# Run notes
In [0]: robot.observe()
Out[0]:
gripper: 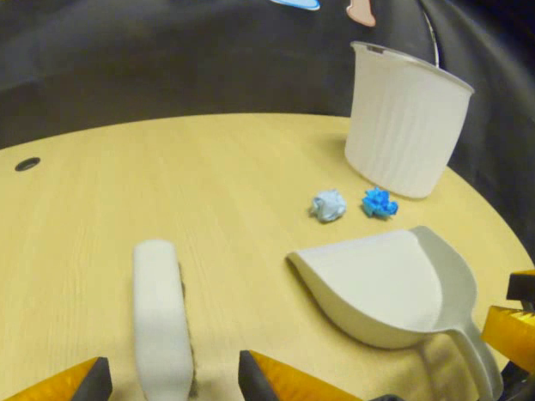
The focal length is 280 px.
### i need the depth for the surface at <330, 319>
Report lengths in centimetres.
23.2 cm

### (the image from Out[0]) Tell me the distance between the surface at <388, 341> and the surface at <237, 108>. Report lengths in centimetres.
61.0 cm

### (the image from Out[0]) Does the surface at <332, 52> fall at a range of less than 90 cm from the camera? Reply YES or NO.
YES

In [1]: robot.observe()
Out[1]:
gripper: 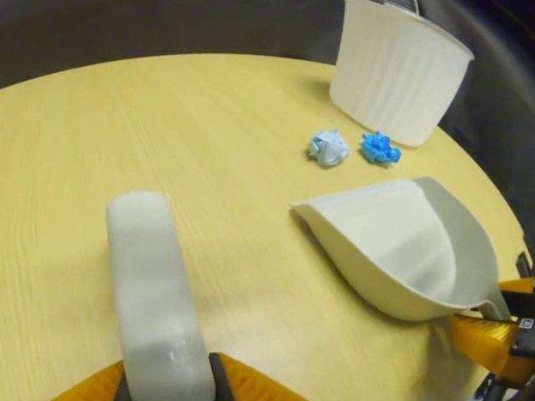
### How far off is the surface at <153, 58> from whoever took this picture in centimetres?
43.4 cm

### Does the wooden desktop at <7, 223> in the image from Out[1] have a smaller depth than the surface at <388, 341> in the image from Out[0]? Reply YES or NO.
YES

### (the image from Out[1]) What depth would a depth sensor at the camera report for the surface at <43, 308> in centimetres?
11.6 cm

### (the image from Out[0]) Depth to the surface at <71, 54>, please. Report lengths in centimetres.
38.7 cm

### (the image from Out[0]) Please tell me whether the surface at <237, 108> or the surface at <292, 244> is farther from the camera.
the surface at <237, 108>

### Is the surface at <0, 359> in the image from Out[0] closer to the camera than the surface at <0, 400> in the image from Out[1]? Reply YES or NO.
NO

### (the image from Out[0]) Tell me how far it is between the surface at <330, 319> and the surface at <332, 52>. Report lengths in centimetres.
67.3 cm

